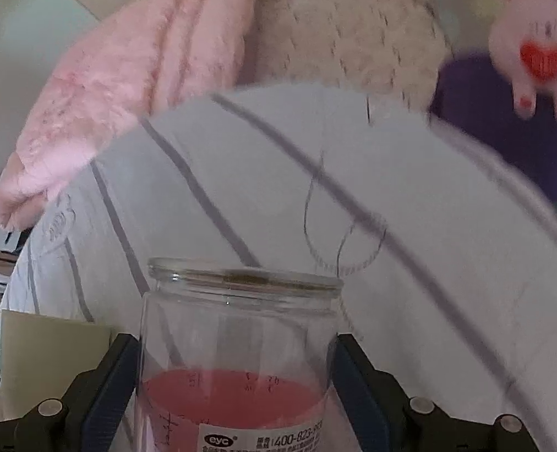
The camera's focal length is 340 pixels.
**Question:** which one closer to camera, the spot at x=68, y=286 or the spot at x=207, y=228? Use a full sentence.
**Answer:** Of the two, the spot at x=68, y=286 and the spot at x=207, y=228, the one nearest the camera is the spot at x=207, y=228.

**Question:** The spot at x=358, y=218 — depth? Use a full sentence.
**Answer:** The camera is separated from the spot at x=358, y=218 by 16.9 cm.

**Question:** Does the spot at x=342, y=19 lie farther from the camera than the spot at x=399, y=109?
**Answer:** yes

